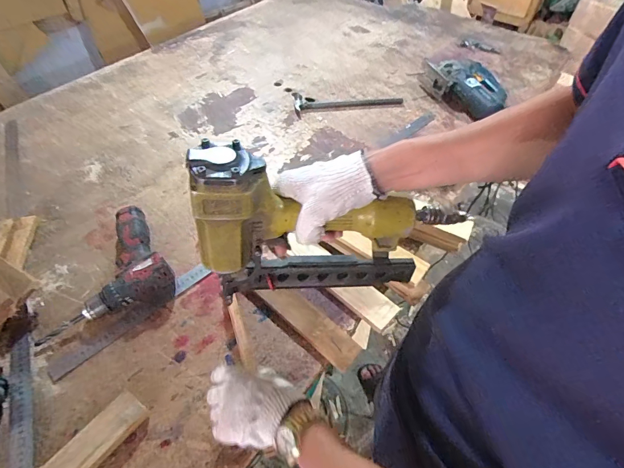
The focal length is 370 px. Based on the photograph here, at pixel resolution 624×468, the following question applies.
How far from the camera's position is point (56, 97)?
103.8 cm

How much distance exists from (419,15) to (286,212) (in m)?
1.193

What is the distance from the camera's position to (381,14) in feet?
4.232

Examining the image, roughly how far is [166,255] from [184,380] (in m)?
0.240

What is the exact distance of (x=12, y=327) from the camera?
603 mm

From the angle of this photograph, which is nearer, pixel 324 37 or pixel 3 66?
pixel 324 37

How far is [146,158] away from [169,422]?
595 millimetres

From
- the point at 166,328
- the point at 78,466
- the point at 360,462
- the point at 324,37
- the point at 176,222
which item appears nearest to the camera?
the point at 360,462

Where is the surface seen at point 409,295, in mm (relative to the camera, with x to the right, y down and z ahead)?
(169, 106, 640)

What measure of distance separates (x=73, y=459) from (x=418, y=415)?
1.421 ft

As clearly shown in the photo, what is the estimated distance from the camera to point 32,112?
0.984 metres

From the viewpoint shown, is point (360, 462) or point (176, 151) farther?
point (176, 151)

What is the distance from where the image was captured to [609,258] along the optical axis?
185mm

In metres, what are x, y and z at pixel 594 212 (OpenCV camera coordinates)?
(0.154, -0.012, 0.201)

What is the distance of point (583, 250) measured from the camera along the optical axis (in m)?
0.206

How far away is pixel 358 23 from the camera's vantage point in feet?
4.142

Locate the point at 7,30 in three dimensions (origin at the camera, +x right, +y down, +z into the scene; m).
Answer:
(-1.120, -0.748, 1.360)

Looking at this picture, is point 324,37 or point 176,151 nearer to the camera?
point 176,151

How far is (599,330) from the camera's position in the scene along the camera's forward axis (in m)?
0.185

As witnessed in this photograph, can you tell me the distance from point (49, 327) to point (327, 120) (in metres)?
0.735

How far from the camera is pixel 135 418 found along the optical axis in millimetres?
507

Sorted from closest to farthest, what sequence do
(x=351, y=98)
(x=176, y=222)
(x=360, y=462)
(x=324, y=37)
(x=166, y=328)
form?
1. (x=360, y=462)
2. (x=166, y=328)
3. (x=176, y=222)
4. (x=351, y=98)
5. (x=324, y=37)

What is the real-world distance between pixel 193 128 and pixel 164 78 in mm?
274
